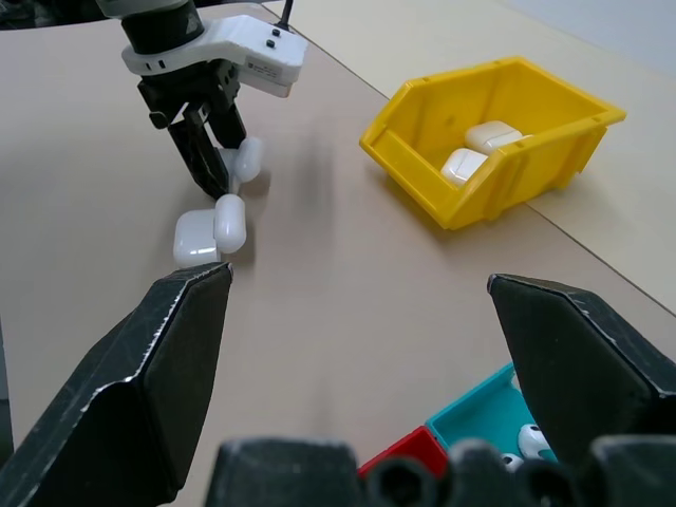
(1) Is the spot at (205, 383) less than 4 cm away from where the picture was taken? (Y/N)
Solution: N
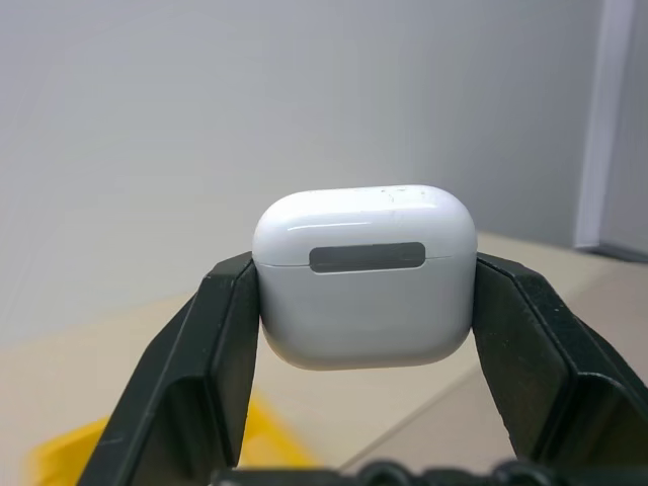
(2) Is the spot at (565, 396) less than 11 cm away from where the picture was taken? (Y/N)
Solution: Y
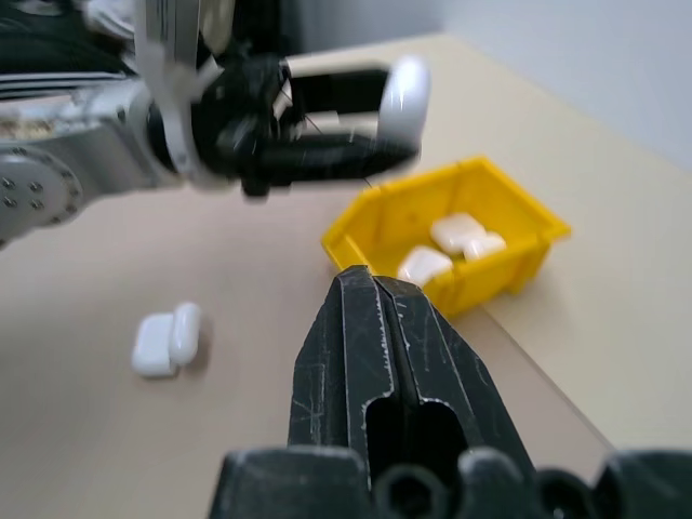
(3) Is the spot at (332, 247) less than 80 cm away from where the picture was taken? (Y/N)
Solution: Y
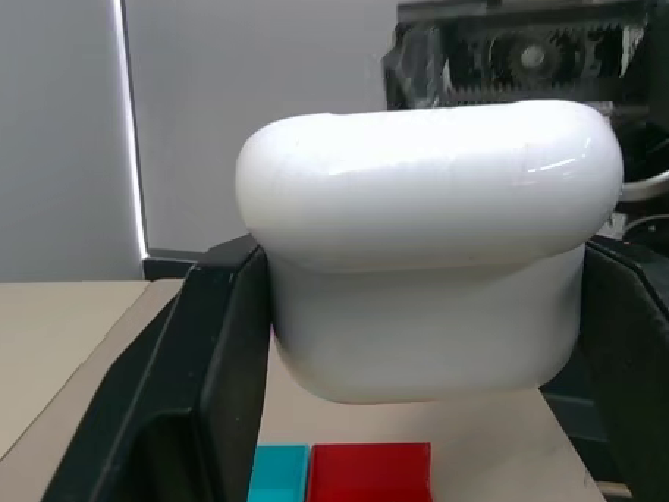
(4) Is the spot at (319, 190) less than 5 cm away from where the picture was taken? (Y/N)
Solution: N
